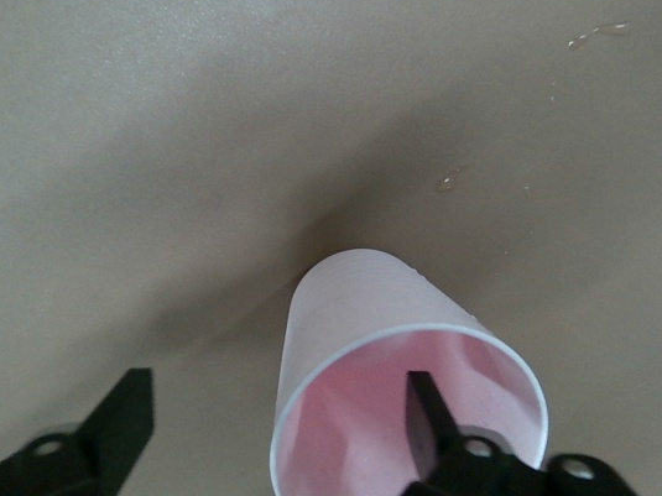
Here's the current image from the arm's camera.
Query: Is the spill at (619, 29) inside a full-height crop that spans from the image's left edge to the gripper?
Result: no
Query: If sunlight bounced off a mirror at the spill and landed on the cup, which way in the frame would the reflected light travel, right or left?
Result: left
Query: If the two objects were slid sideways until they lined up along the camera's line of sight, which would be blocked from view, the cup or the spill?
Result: the spill
